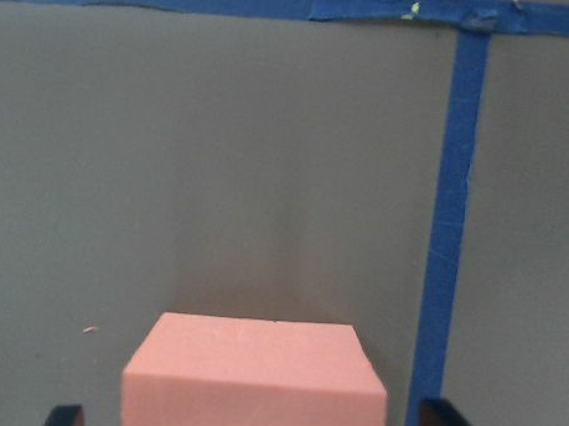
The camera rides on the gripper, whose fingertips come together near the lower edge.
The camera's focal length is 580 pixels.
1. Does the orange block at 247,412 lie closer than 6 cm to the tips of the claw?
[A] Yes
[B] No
[A]
